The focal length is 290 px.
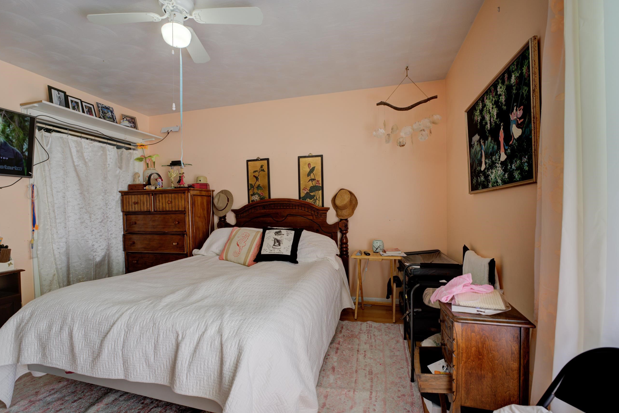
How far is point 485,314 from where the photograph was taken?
4.24 ft

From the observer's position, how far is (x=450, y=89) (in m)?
2.94

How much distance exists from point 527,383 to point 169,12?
274cm

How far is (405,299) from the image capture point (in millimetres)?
2418

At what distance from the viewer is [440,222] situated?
320 cm

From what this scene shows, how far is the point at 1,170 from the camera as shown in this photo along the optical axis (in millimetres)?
2522

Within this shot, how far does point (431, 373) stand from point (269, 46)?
2.59 m

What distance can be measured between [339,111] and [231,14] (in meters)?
1.90

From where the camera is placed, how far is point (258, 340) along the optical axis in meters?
1.25

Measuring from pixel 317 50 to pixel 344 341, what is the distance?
99.1 inches

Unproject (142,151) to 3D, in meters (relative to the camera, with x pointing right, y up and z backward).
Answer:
(-2.34, 0.77, -4.07)

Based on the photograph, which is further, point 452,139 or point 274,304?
point 452,139

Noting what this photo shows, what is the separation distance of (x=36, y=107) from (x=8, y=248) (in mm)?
1337

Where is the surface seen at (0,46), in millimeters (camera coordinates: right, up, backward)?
(-2553, 1318, -2414)

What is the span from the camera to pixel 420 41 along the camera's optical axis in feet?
7.95

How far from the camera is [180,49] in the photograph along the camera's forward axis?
7.25 ft

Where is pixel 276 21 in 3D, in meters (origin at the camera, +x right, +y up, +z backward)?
(-0.24, 1.34, -2.13)

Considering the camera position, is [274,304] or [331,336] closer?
[274,304]

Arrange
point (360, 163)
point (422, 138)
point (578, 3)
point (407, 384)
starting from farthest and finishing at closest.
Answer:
point (360, 163), point (422, 138), point (407, 384), point (578, 3)

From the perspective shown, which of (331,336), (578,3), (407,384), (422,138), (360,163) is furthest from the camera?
(360,163)

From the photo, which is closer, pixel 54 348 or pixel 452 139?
pixel 54 348

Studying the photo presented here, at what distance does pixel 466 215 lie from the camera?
2439 mm

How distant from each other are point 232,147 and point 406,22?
2455mm
